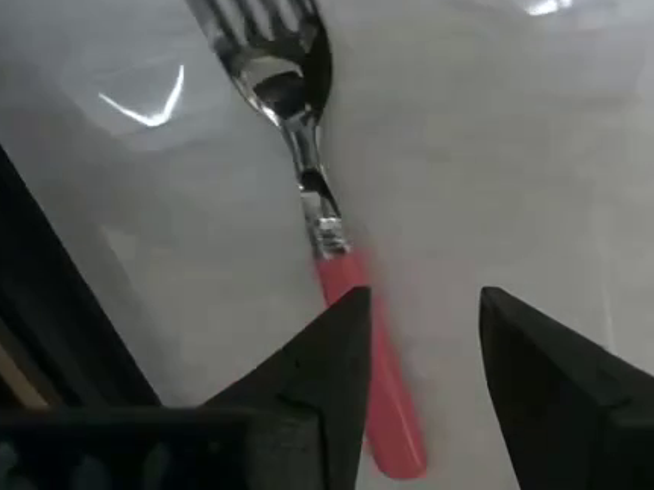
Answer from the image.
delta to the fork at pixel (302, 172) (gripper frame): left by 0.029 metres, up by 0.027 metres, forward by 0.016 metres
